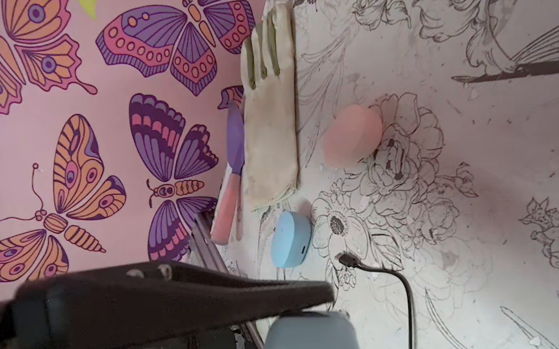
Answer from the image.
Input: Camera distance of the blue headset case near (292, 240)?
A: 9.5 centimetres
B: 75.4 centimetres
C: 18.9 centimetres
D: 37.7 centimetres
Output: D
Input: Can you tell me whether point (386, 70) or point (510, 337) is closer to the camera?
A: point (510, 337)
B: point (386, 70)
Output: A
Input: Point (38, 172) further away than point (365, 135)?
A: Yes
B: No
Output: A
